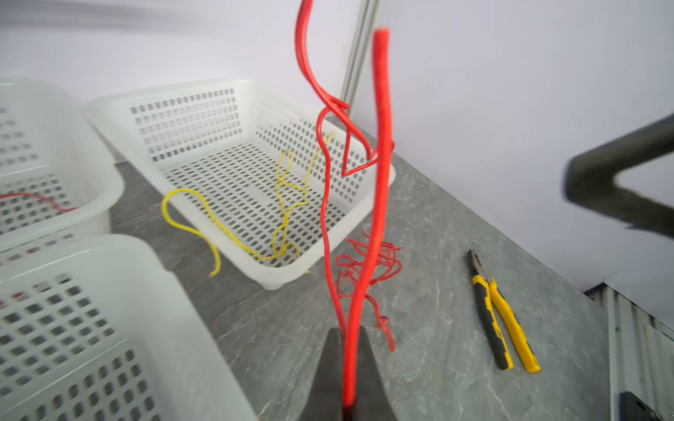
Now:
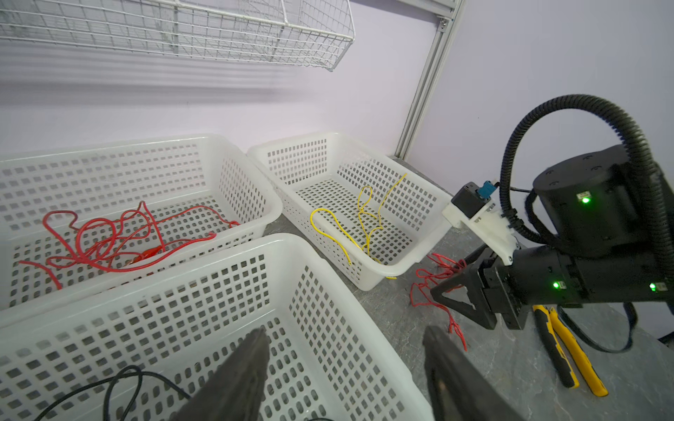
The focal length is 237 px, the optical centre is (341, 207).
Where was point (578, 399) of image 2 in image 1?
[512, 380]
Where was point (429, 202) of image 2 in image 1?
[361, 168]
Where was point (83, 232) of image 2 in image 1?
out of view
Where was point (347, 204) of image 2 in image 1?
[265, 175]
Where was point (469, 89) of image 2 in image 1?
[415, 25]
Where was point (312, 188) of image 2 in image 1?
[219, 155]
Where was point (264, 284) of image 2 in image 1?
[92, 312]
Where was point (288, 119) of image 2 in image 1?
[168, 58]
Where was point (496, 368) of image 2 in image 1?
[428, 362]
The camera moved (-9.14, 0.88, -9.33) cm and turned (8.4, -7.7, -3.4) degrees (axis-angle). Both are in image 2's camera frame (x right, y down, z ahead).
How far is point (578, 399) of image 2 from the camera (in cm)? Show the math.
Match in image 1: (512, 380)
Lens distortion: small, but non-square pixels can throw off triangulation
Depth by eye ≈ 32.9 cm
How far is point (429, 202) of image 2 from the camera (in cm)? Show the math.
Match in image 1: (361, 168)
Lens distortion: small
With the camera's turn undone = (361, 168) rotated by (-8.4, 7.7, 3.4) degrees = (394, 205)
Parallax in x = 394 - 429 = -35 px
Pixels from centre = 394 - 341 = 53 px
Depth = (focal length · move right - pixels from centre · move ahead) / parallax = (237 · (-9.14) - 53 · (-9.33)) / (-35) = (-2166.18 - (-494.49)) / (-35) = -1671.69 / (-35) = 47.8 cm
